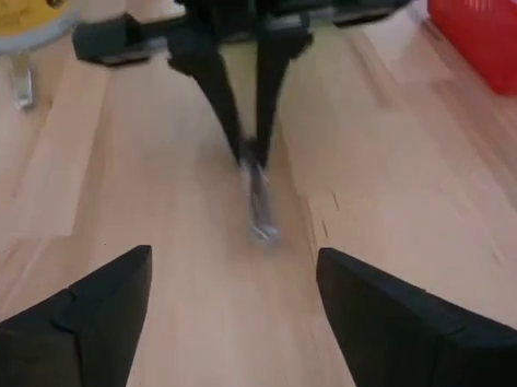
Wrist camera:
**Question:** how much distance between gripper fingers and the red basket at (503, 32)
Use millimetres. Just the number.
**Answer:** 252

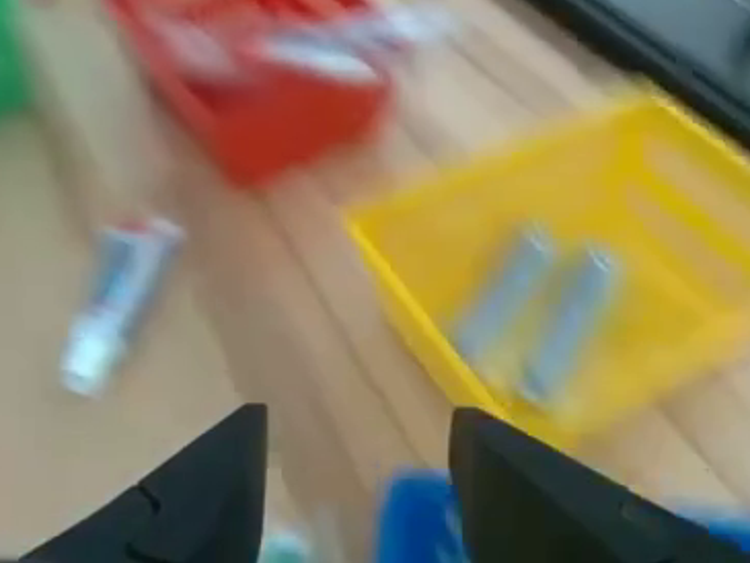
**Question:** how much distance between gripper fingers and the yellow basket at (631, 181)
Use millimetres. Just the number.
**Answer:** 245

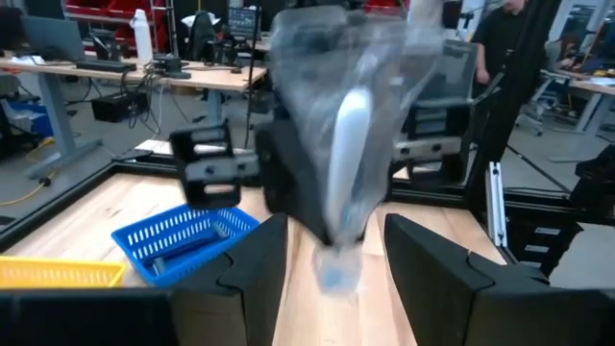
**Question:** how much distance between gripper fingers and the yellow basket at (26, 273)
Use millimetres. Just the number.
**Answer:** 405

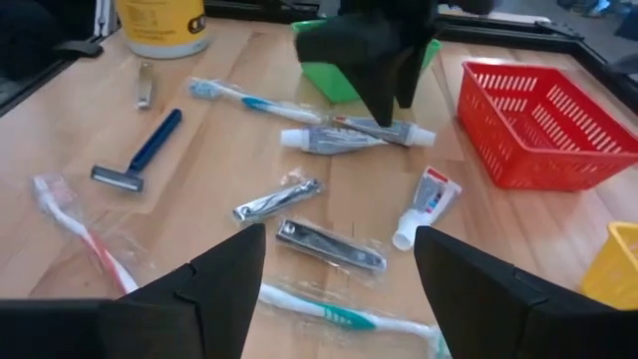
**Question:** how much distance between gripper fingers and the yellow basket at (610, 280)
Use millimetres. Just the number.
**Answer:** 197

